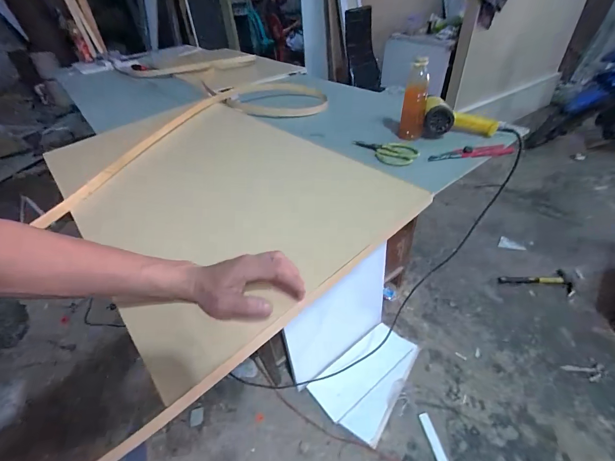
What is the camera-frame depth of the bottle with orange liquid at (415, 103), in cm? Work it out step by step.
Opposite edges: (421, 56), (409, 139)
Physical size parallel to the image plane ≈ 21.2 cm
Size in the image = √((421 − 409)² + (139 − 56)²) = 84 px
Focal length ≈ 300 px
Distance from the camera = focal length × physical size ÷ size in the image = 300 × 21.2 ÷ 84 = 75.7 cm
